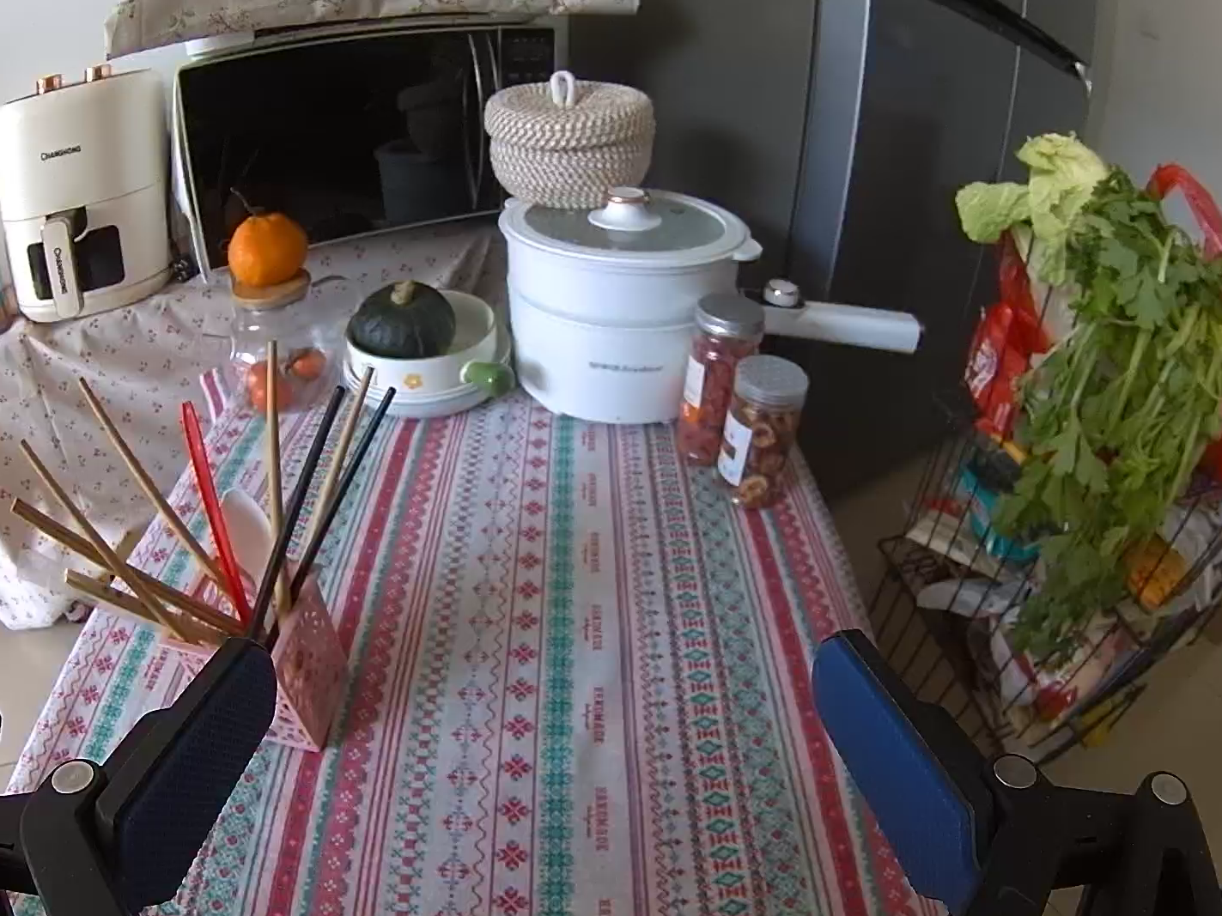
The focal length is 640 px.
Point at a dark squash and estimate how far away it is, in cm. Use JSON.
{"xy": [405, 318], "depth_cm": 59.1}
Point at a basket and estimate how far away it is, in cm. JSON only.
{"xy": [568, 141], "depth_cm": 53.3}
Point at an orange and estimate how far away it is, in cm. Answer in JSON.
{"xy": [267, 249], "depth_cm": 55.7}
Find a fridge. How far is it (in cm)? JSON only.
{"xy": [844, 47], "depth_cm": 52.7}
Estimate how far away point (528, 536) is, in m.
0.503
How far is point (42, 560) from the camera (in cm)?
63.2
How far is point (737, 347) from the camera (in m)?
0.499
